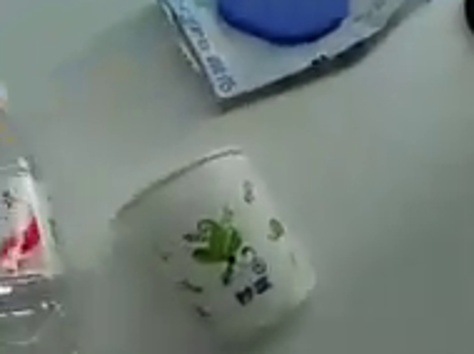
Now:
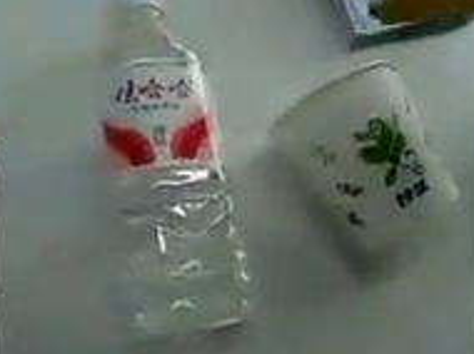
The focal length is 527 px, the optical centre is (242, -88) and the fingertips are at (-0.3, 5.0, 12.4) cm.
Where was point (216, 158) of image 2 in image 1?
[48, 265]
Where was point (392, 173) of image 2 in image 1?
[229, 272]
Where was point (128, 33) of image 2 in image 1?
out of view
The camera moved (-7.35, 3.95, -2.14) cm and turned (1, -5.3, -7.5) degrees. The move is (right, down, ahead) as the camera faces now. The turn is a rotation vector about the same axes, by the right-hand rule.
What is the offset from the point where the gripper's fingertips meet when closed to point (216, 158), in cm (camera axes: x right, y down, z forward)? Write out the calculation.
Match in image 1: (48, 265)
Lens distortion: too large to triangulate
Depth ≈ 19.9 cm
Right of the camera ≈ -1.1 cm
Down from the camera ≈ 10.1 cm
From the fingertips = (right, down, depth) - fingertips = (-1.1, 10.1, 19.9) - (-0.3, 5.0, 12.4) = (-0.8, 5.1, 7.5) cm
Between the fingers? no
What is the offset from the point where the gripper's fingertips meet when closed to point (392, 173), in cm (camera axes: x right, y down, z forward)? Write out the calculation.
Match in image 1: (229, 272)
Lens distortion: too large to triangulate
Depth ≈ 20.3 cm
Right of the camera ≈ 6.6 cm
Down from the camera ≈ 11.4 cm
From the fingertips = (right, down, depth) - fingertips = (6.6, 11.4, 20.3) - (-0.3, 5.0, 12.4) = (6.9, 6.4, 7.9) cm
Between the fingers? no
